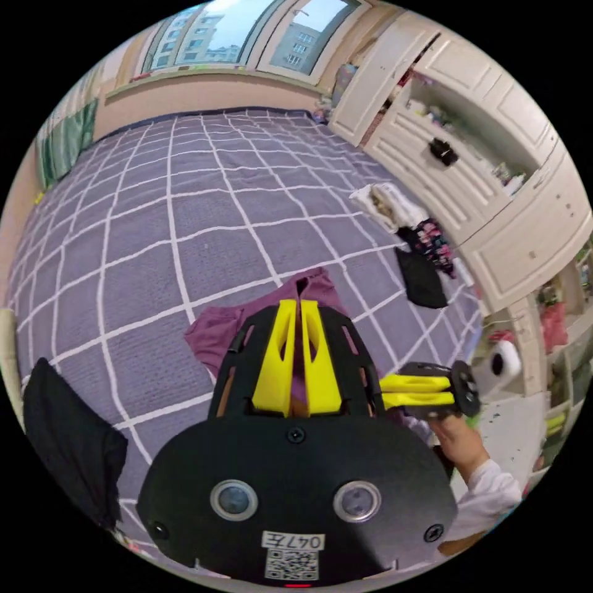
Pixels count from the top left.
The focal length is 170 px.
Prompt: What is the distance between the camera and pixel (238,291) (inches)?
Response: approximately 12.7 inches

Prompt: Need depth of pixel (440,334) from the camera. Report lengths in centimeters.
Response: approximately 49.1 centimeters

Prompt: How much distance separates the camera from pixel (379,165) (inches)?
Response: approximately 36.4 inches

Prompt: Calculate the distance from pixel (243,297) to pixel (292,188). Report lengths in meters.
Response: approximately 0.448 meters

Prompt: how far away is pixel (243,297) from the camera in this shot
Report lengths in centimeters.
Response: approximately 32.2 centimeters

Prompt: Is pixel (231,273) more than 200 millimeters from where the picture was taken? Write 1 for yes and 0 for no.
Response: 1

